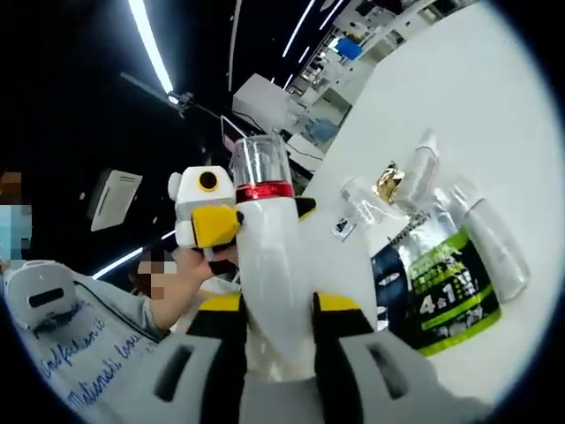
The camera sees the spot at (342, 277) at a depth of 9 inches.
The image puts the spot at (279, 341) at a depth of 3 inches.
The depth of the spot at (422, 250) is 5 inches.
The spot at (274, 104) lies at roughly 153 inches from the camera.
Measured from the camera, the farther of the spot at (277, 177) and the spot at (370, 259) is the spot at (370, 259).
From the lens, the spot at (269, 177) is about 4 inches away.
